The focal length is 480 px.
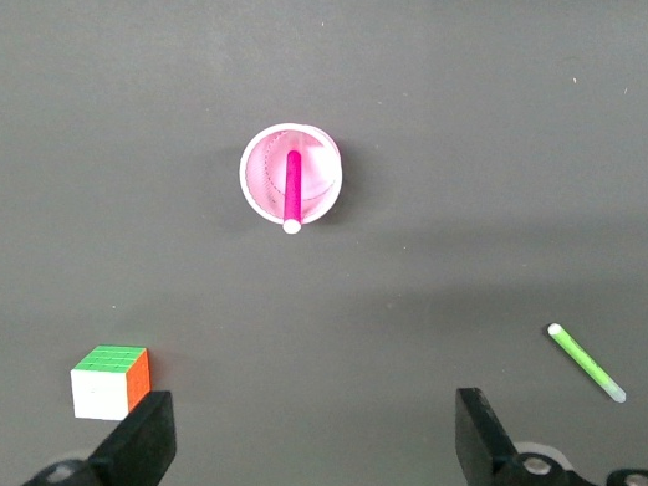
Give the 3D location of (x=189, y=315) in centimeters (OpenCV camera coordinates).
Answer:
(-15.7, 8.4, 57.3)

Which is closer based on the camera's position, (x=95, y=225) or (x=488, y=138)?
(x=488, y=138)

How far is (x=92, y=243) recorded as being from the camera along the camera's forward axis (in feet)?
1.83

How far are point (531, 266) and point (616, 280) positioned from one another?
0.10 meters

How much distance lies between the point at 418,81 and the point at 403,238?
167mm

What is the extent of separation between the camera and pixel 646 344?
1.798ft

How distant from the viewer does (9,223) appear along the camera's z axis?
21.87 inches

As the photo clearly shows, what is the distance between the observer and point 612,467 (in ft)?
1.94

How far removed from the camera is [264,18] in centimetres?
48.2

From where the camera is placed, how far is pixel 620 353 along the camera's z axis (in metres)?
0.55

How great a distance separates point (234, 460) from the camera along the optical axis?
2.046ft

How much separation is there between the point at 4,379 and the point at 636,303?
763mm

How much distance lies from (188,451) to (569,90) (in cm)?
61.8

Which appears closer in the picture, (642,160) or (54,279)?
(642,160)

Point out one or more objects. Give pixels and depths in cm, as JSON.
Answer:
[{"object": "small colourful puzzle cube", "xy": [110, 380], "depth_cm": 53.5}]

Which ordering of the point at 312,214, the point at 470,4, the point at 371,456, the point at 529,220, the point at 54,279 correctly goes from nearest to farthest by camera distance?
the point at 312,214
the point at 470,4
the point at 529,220
the point at 54,279
the point at 371,456

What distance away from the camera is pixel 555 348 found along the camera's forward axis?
0.56m

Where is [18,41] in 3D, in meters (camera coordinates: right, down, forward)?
(-0.313, -0.207, 0.504)
